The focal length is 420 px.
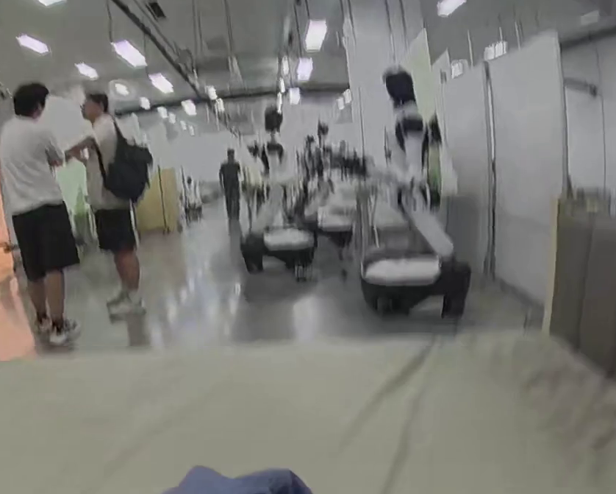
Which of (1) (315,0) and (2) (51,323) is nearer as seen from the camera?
(2) (51,323)

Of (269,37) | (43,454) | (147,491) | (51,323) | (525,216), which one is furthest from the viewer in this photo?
(269,37)

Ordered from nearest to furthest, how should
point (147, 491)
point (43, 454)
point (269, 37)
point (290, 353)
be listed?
point (147, 491)
point (43, 454)
point (290, 353)
point (269, 37)

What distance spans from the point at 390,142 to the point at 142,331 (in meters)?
2.097

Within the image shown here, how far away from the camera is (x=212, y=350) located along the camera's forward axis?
1.081 meters

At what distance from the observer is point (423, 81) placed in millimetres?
3574

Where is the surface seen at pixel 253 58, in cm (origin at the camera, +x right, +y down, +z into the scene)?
(-103.4, -410.3, 856.3)

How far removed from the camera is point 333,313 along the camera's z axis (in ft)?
9.397

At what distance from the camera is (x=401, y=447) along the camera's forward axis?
2.090ft

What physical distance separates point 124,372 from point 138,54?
8.154 metres

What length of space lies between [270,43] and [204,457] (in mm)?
9173

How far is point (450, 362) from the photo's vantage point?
96.6 centimetres

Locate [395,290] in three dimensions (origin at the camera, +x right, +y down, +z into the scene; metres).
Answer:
(0.552, 0.259, 2.618)

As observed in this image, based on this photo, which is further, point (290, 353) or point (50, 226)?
point (50, 226)

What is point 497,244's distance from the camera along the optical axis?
11.021 feet

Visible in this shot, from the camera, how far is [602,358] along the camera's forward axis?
2.800 ft

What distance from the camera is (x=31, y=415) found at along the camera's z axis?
2.392 feet

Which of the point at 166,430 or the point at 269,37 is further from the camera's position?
the point at 269,37

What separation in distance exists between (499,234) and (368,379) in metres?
2.874

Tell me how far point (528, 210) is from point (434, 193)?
77.0 cm

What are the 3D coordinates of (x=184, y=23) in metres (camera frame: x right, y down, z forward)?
(-2.466, -5.057, 8.301)

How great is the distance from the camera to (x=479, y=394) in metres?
0.800

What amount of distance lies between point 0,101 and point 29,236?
5858 millimetres
